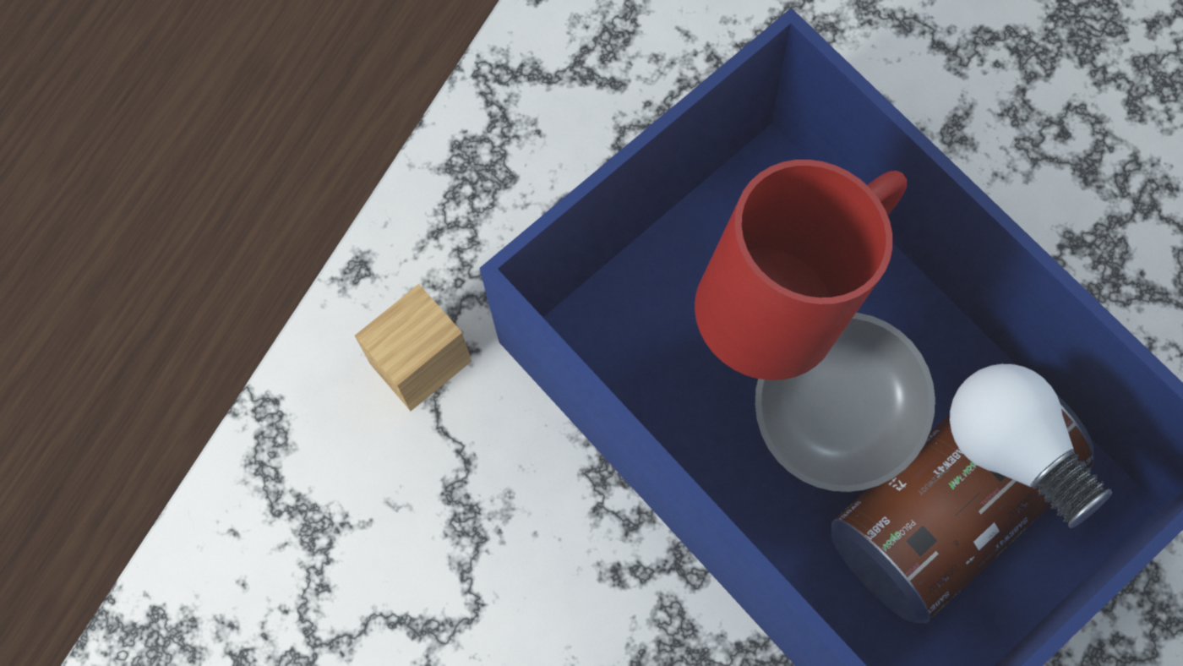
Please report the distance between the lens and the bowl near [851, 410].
Approx. 824 millimeters

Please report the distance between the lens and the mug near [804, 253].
Approx. 806 millimeters

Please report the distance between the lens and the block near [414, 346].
Approx. 832 millimeters

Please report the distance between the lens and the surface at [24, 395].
Approx. 1598 millimeters

